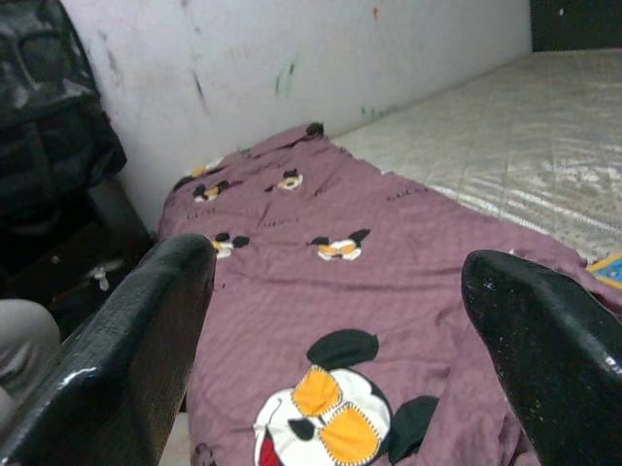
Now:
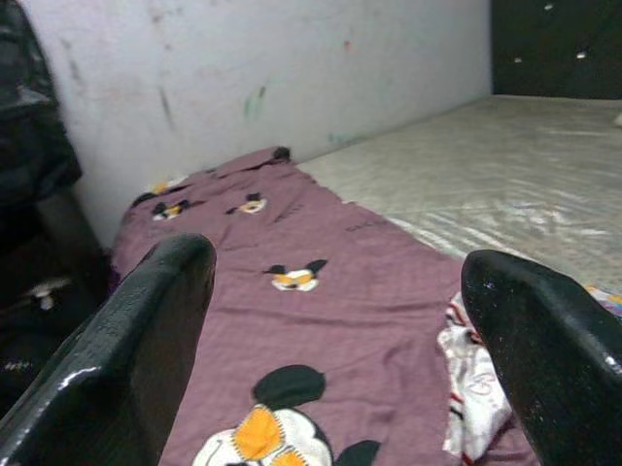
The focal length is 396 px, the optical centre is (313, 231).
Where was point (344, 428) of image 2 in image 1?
[400, 385]
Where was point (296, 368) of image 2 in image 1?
[348, 332]
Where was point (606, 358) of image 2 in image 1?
on the gripper
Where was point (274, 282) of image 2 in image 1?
[319, 252]
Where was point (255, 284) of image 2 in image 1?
[300, 256]
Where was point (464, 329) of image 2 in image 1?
hidden
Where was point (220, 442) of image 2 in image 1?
[280, 400]
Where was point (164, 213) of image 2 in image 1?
[205, 194]
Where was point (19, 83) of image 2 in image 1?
[64, 77]
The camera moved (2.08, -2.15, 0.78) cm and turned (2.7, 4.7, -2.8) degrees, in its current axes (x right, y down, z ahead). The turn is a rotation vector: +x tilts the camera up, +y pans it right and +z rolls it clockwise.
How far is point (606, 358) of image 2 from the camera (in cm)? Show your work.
Match in image 1: it moves with the camera, so can't triangulate
Depth by eye: about 5.8 cm
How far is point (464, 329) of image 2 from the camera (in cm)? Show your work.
Match in image 1: hidden, so can't triangulate
Depth by eye: about 50.4 cm
